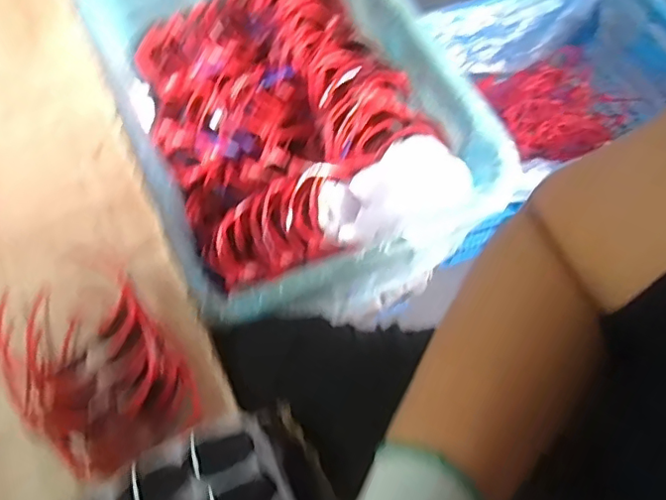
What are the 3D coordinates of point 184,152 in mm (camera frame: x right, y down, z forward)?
(-243, -161, 906)

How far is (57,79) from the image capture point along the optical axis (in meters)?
0.75

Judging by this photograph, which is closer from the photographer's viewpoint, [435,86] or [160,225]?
[160,225]

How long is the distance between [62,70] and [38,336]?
38.1 centimetres

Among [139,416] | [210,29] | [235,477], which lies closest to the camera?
[235,477]

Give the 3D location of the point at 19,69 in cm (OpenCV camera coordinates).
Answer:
(-43.5, -25.0, 75.4)

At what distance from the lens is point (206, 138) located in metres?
0.89

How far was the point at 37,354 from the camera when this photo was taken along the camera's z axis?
57.6 cm

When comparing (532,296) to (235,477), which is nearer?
(532,296)

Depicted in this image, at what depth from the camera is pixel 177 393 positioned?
0.55m

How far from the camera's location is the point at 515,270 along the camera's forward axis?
323mm

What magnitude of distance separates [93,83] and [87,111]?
1.71 inches

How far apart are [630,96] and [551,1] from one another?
358 mm

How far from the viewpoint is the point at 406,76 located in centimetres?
85.3

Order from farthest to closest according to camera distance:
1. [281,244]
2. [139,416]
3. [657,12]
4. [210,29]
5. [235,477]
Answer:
[657,12], [210,29], [281,244], [139,416], [235,477]

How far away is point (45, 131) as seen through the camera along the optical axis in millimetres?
726

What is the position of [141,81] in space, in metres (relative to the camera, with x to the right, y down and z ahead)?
(-0.341, -0.300, 0.975)

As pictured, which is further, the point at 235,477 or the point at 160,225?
the point at 160,225

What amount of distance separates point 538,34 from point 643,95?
33.5 centimetres

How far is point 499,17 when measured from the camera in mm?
1348

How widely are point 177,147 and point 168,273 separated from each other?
34.5 centimetres

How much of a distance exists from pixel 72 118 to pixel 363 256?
427mm

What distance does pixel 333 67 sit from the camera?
0.90 meters
